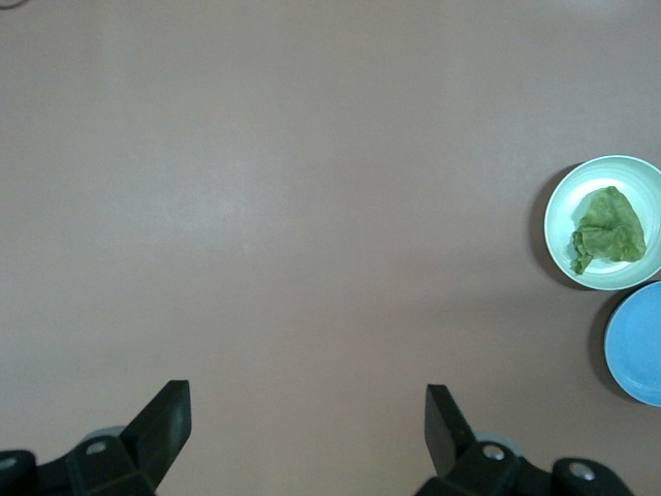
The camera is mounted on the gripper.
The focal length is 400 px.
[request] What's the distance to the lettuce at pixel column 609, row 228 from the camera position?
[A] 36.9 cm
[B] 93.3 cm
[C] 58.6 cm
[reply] C
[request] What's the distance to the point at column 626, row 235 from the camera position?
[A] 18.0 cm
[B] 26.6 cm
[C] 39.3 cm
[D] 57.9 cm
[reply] D
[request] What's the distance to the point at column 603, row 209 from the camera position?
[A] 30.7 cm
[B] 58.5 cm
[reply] B
